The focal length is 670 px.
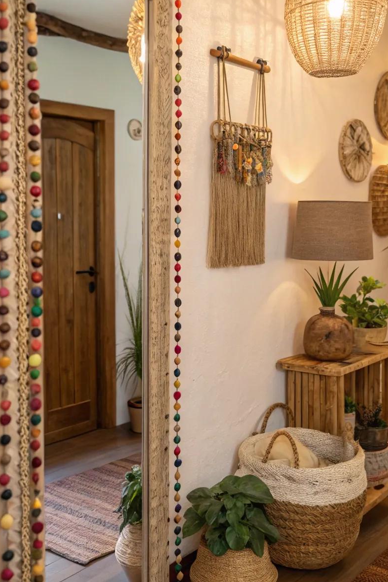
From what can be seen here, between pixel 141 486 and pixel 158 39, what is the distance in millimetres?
1413

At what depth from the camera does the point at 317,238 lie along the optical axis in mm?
2750

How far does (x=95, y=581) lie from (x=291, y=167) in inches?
73.0

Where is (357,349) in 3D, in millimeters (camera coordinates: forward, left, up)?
(3150, -767, -274)

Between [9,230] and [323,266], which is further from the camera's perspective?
[323,266]

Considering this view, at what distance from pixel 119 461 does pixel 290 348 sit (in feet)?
3.98

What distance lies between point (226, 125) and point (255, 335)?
867 mm

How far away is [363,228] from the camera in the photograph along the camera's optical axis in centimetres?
278

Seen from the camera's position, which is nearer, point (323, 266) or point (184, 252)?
point (184, 252)

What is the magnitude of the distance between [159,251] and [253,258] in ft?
2.20

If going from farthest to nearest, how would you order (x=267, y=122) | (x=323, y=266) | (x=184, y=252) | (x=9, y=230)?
1. (x=323, y=266)
2. (x=267, y=122)
3. (x=184, y=252)
4. (x=9, y=230)

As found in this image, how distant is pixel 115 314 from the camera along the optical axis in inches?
81.7

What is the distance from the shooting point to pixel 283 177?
9.61 ft

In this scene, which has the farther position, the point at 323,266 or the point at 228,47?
the point at 323,266

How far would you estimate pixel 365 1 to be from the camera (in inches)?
92.5

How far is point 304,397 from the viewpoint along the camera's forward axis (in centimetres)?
291

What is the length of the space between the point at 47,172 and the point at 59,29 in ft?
1.27

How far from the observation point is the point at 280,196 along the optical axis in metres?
2.92

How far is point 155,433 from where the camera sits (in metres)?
2.17

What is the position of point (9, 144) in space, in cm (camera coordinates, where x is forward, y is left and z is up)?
(164, 45, 36)

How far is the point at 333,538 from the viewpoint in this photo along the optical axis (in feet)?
8.02

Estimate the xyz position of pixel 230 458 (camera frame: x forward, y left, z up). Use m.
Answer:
(2.68, -0.15, -0.66)

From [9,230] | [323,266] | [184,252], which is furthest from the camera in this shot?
[323,266]
